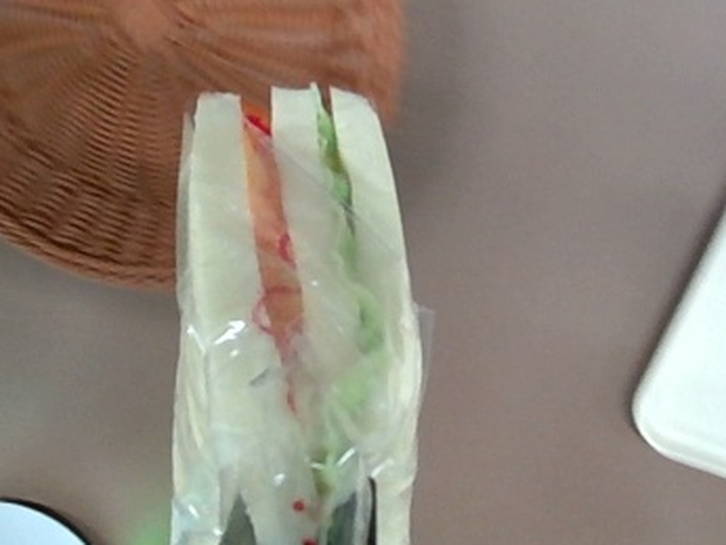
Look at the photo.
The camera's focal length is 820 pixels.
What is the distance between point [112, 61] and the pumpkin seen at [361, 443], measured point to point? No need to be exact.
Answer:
not visible
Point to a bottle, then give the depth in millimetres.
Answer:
can't see any bottle
